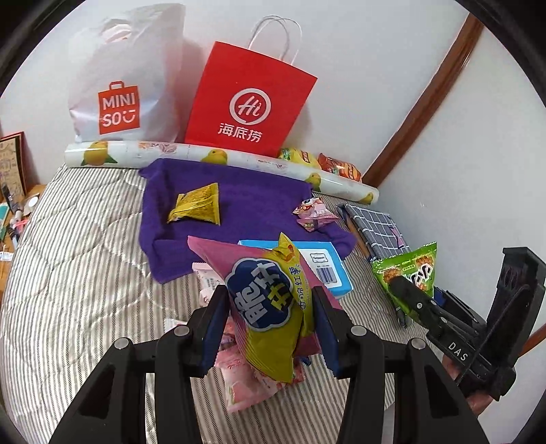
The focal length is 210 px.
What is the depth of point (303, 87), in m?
0.357
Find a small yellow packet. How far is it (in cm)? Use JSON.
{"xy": [196, 205], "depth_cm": 29.1}
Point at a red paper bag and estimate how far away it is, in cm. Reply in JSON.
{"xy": [249, 99], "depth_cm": 35.4}
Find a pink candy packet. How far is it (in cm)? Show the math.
Location: (314, 213)
Endpoints: (301, 203), (323, 226)
Size in the image = sqrt((323 - 301)^2 + (226 - 203)^2) = 32 px
Physical size ≈ 6.3 cm
Depth = focal length * physical size / size in the image = 210 * 6.3 / 32 = 41.3 cm
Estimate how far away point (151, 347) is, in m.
0.066
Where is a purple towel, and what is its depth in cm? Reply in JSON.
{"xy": [246, 202], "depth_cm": 40.3}
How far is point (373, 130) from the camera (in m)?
0.608
